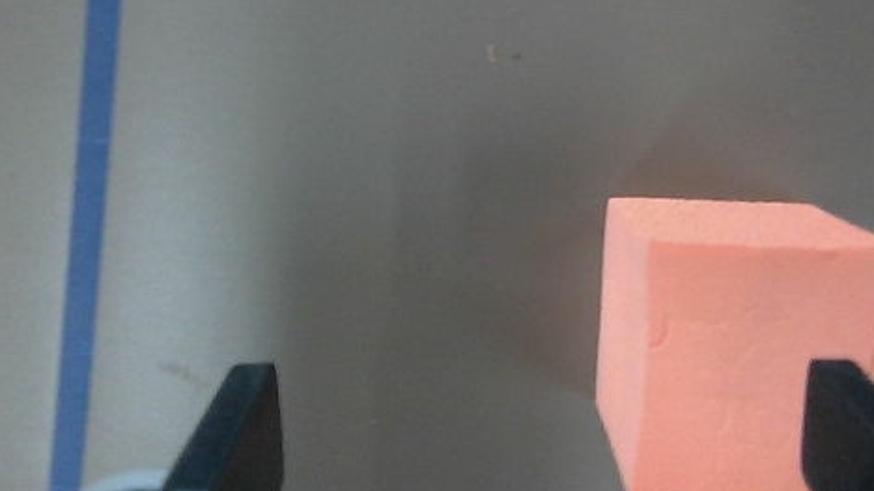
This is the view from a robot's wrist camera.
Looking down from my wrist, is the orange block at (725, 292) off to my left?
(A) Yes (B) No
B
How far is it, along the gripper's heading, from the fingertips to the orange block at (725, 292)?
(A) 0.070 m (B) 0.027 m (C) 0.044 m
C
